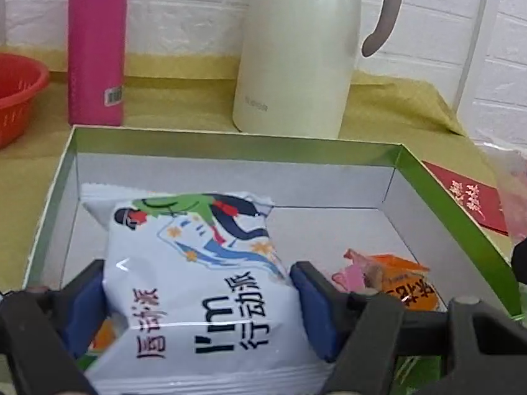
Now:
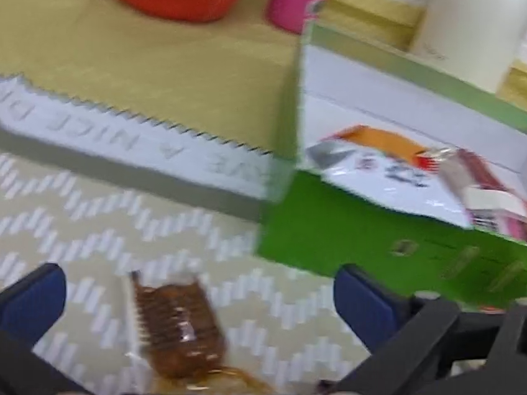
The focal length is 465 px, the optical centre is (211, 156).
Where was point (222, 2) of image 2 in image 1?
[10, 122]
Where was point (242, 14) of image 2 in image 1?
[43, 124]
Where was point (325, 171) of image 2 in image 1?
hidden
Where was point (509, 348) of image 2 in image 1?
on the gripper
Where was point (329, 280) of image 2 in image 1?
out of view
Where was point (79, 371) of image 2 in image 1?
out of view
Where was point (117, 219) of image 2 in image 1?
out of view
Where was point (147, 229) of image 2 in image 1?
out of view
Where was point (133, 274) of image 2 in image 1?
out of view
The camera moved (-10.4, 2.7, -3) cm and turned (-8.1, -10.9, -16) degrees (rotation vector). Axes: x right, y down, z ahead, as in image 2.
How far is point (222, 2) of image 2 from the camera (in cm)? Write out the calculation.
In image 1: (10, 122)
Lens distortion: too large to triangulate
Depth by eye: about 46.6 cm
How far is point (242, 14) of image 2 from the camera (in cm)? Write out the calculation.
In image 1: (43, 124)
Lens distortion: too large to triangulate
Depth by eye: about 53.5 cm
